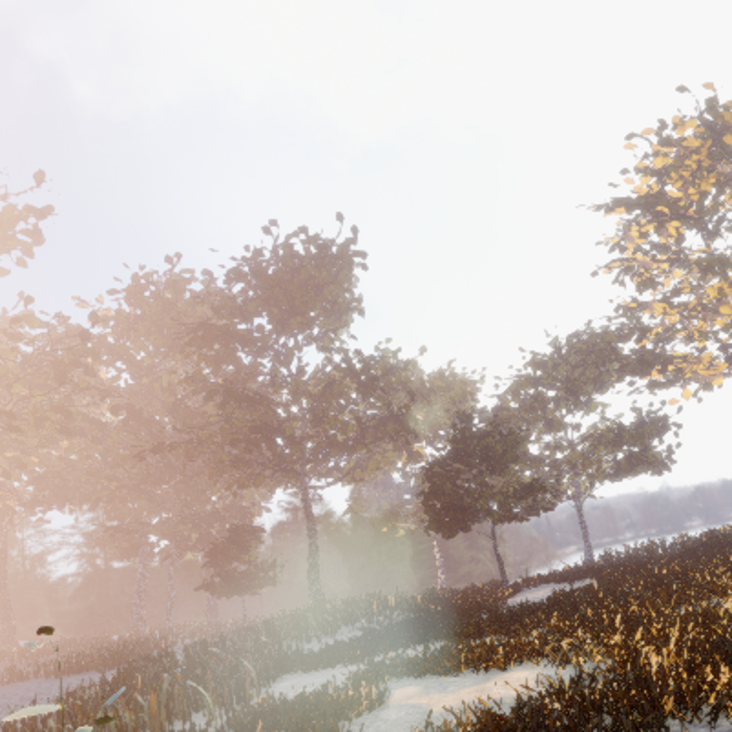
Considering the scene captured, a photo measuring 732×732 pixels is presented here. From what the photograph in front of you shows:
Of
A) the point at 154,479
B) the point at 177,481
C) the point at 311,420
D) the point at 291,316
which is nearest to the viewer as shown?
the point at 311,420

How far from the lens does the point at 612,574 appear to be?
72.0 ft

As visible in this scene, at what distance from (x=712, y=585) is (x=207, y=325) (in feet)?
115

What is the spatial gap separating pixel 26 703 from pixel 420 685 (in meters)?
21.4

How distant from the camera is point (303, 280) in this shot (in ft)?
136

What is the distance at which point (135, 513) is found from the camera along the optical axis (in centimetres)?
5809

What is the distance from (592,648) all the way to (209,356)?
124ft

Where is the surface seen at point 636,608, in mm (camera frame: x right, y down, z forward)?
(6030, 5414, 11932)

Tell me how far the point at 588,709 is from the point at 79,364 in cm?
4192

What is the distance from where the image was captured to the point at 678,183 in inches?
1750

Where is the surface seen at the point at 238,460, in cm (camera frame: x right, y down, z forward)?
(-795, 624, 3717)

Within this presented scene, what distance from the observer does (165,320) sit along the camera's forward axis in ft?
189

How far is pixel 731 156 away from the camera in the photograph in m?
43.4

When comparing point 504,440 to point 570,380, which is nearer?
point 504,440

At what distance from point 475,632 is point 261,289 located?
30.0 metres

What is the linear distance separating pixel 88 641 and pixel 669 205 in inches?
2372

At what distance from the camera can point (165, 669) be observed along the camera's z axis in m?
19.2

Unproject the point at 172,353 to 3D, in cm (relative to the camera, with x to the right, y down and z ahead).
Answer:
(-1835, -72, 5864)

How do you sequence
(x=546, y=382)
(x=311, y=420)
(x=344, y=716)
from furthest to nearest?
(x=546, y=382)
(x=311, y=420)
(x=344, y=716)

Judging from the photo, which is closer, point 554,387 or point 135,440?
point 554,387

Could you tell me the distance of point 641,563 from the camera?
993 inches

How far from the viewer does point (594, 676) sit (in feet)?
25.8

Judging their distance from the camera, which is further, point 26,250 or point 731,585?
point 26,250
